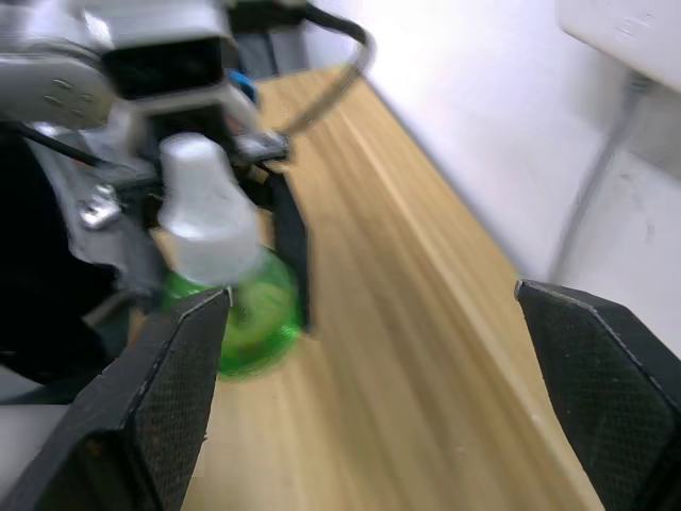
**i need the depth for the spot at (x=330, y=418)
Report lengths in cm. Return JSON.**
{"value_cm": 24.6}

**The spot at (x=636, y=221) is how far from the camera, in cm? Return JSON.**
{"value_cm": 22.0}

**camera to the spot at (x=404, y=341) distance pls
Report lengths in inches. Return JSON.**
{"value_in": 10.7}

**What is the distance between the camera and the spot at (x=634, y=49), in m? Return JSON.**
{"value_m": 0.149}

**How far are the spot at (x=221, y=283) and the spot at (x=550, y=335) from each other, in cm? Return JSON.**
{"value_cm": 9.2}

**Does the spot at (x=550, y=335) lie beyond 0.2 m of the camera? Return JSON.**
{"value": false}

